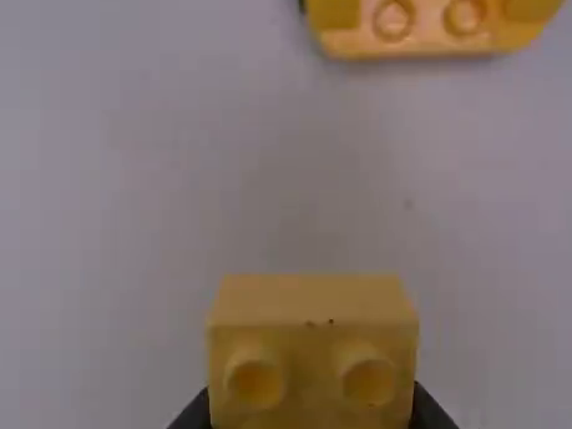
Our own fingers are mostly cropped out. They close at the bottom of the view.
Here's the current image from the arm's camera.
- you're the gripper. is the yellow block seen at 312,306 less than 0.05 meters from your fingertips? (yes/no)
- yes
